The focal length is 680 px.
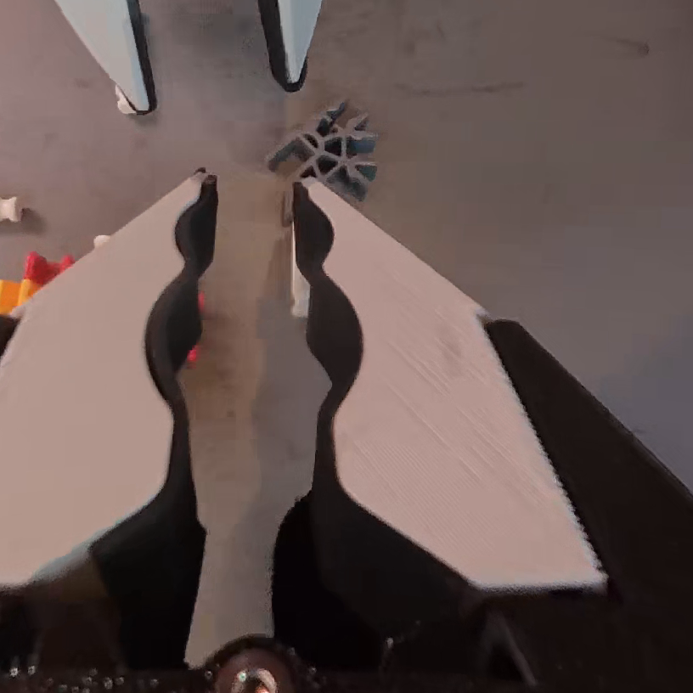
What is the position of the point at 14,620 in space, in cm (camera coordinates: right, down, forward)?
(-3.0, 2.4, 6.2)

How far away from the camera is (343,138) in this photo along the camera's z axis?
0.564 feet

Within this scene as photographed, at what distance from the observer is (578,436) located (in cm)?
8.5

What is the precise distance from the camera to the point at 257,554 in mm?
158

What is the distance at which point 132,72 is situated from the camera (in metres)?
0.13

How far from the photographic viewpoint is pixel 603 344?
17.9cm

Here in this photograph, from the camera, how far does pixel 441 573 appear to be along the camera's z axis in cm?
7.0

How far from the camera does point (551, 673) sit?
0.06 meters

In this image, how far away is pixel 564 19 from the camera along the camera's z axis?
194 mm

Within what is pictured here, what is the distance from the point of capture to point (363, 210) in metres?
0.18
